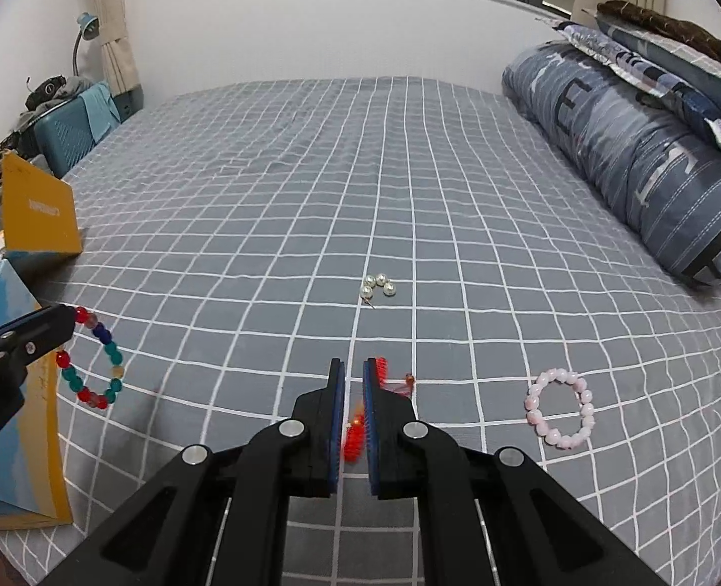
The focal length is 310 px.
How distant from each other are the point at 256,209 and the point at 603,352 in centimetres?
45.1

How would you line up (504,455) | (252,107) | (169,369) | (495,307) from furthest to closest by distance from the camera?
1. (252,107)
2. (495,307)
3. (169,369)
4. (504,455)

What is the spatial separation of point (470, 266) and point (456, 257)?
2.1cm

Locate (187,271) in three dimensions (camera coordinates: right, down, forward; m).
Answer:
(-0.193, -0.024, 0.306)

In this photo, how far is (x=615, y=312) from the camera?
26.3cm

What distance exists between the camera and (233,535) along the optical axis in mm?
41

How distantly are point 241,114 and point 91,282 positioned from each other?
2.133ft

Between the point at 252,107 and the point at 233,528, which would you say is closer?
the point at 233,528

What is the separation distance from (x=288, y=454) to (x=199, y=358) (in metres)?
0.196

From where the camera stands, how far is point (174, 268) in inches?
12.19

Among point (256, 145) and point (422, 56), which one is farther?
point (422, 56)

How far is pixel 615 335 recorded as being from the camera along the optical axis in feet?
0.791

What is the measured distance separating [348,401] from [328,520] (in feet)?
0.283

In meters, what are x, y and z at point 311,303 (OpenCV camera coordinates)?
(-0.044, 0.009, 0.277)

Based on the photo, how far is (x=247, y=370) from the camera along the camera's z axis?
22.4 cm

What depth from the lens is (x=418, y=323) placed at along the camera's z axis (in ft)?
0.860

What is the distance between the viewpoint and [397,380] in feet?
0.734

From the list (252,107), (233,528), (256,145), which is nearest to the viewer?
(233,528)

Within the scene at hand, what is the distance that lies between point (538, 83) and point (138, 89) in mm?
1458

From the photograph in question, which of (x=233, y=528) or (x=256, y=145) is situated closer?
(x=233, y=528)

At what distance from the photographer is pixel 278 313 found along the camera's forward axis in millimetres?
268

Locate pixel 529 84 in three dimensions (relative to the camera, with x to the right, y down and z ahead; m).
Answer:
(0.485, -0.592, 0.634)

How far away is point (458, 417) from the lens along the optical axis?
0.203m
